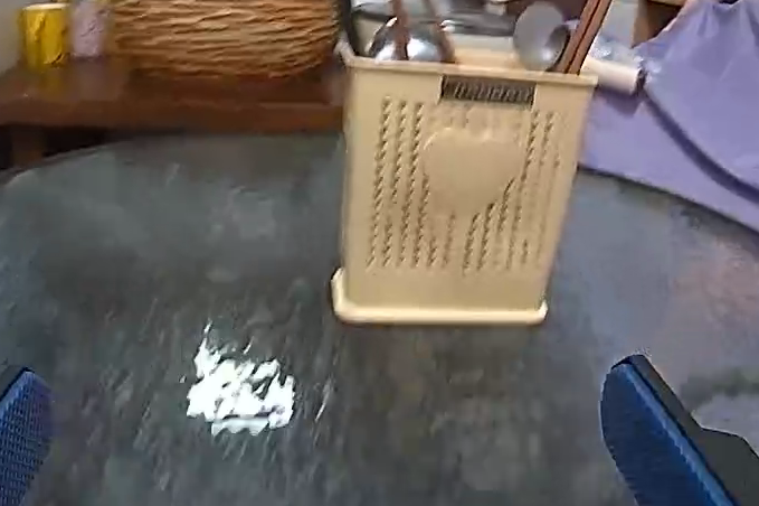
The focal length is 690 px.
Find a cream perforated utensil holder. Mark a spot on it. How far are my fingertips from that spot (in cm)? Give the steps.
Where the fingertips would meet: pixel (328, 347), depth ≈ 13.1 cm
Cream perforated utensil holder: pixel (463, 160), depth ≈ 37.6 cm
Forward = object depth − fingertip depth = 37.6 − 13.1 = 24.5 cm
Right of the fingertips ≈ 7.4 cm
Down from the fingertips ≈ -3.9 cm
Total distance = √(forward² + right² + down²) = √(24.5² + 7.4² + (-3.9)²) = 25.9 cm
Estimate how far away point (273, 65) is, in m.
1.00
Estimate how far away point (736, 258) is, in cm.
52.3
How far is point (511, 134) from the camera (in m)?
0.37
